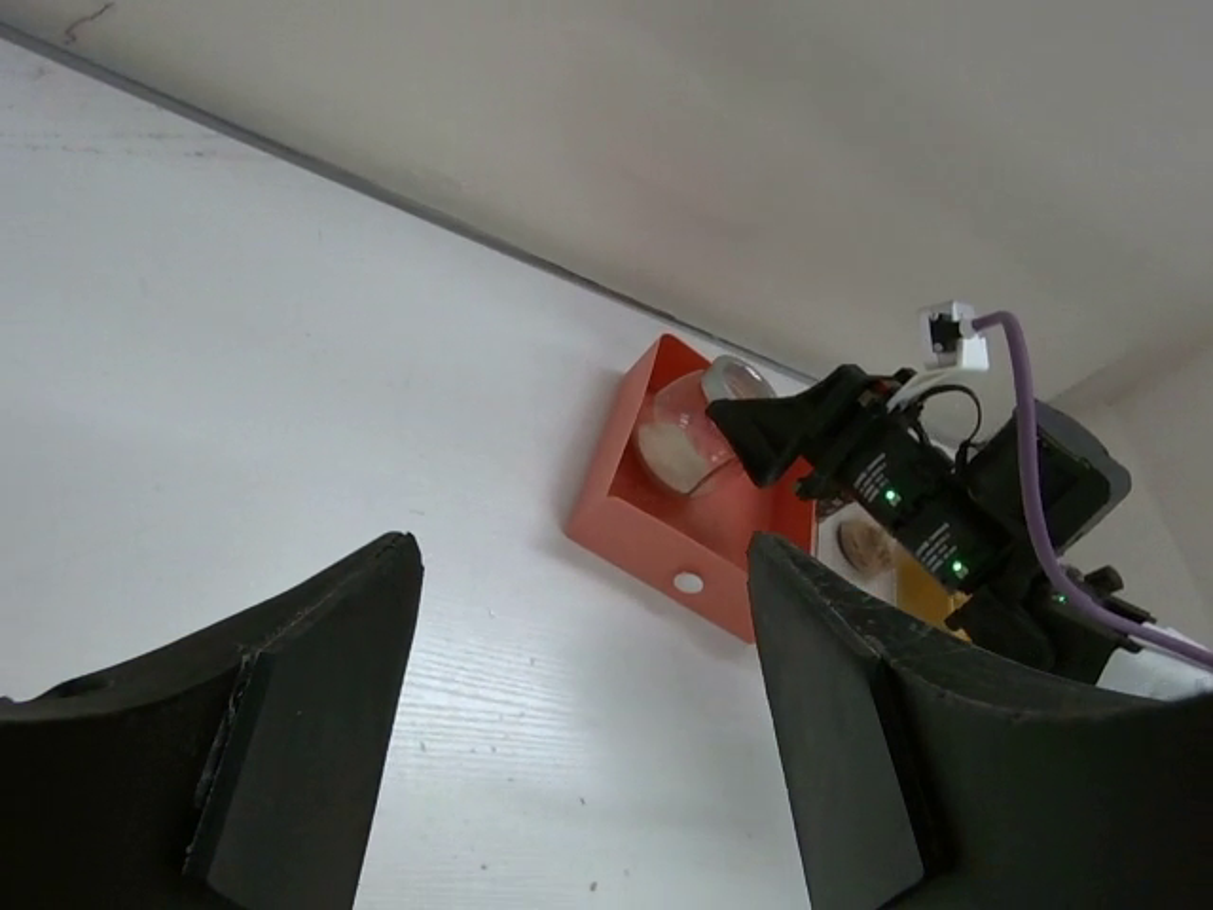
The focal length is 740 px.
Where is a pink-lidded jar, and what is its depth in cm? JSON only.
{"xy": [685, 454], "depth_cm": 57.6}
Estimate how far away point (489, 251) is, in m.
0.648
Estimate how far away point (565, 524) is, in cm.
55.2
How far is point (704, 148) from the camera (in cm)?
60.3
